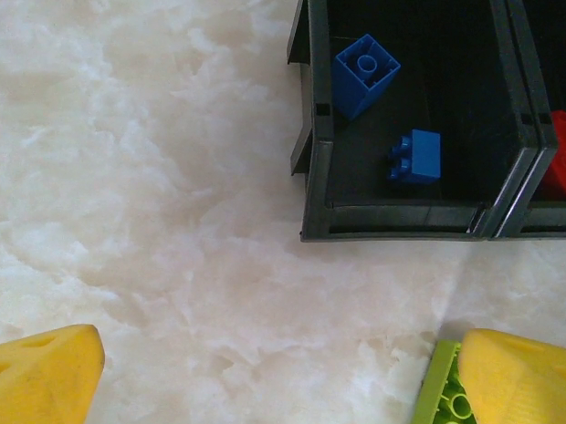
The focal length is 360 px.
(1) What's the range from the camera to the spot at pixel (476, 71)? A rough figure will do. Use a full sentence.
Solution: The spot at pixel (476, 71) sits 9 inches from the camera.
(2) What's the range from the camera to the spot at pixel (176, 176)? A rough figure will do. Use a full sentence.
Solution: The spot at pixel (176, 176) sits 9 inches from the camera.
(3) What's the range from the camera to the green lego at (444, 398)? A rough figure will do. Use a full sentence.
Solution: The green lego at (444, 398) sits 8 inches from the camera.
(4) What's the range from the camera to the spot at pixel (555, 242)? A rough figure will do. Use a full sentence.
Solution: The spot at pixel (555, 242) sits 10 inches from the camera.
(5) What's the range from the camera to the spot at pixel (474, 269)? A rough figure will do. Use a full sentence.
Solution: The spot at pixel (474, 269) sits 10 inches from the camera.
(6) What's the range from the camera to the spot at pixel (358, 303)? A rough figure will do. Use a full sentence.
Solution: The spot at pixel (358, 303) sits 9 inches from the camera.
